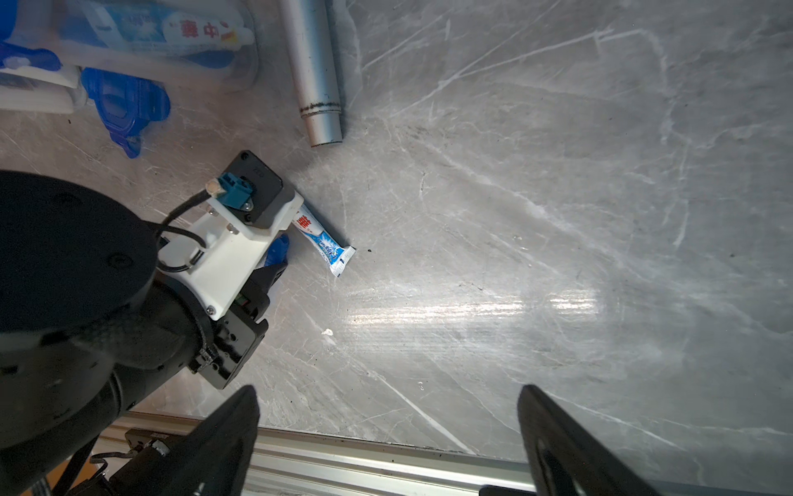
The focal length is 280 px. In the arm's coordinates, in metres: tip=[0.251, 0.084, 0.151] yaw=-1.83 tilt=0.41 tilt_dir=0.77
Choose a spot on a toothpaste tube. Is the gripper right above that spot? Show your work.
Toothpaste tube: at (337, 255)
Where the gripper would land: (450, 264)
Offset right in the picture ~ -0.096 m
Offset up in the picture ~ -0.001 m
Picture right, in the arm's axes = (cos(yaw), sin(yaw)) = (cos(-1.83), sin(-1.83)) = (-0.256, -0.967)
Picture up, in the arm's axes = (-sin(yaw), cos(yaw)) = (0.967, -0.256)
Move = offset right * picture right + offset up * picture up = -0.096 * (-0.256, -0.967) + (-0.001) * (0.967, -0.256) = (0.024, 0.093) m
Target = tip + move = (0.251, 0.084) + (0.024, 0.093) = (0.275, 0.177) m
Length of the move = sqrt(0.024**2 + 0.093**2) = 0.096 m
Lined up (within 0.02 m)? 0.096 >= 0.02, so no
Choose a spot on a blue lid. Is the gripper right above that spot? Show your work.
Blue lid: at (133, 102)
Where the gripper would land: (450, 264)
Offset right in the picture ~ -0.323 m
Offset up in the picture ~ 0.127 m
Picture right, in the arm's axes = (cos(yaw), sin(yaw)) = (cos(-1.83), sin(-1.83)) = (-0.256, -0.967)
Picture up, in the arm's axes = (-sin(yaw), cos(yaw)) = (0.967, -0.256)
Move = offset right * picture right + offset up * picture up = -0.323 * (-0.256, -0.967) + 0.127 * (0.967, -0.256) = (0.205, 0.280) m
Target = tip + move = (0.251, 0.084) + (0.205, 0.280) = (0.456, 0.364) m
Length of the move = sqrt(0.205**2 + 0.280**2) = 0.347 m
Lined up (within 0.02 m)? 0.347 >= 0.02, so no
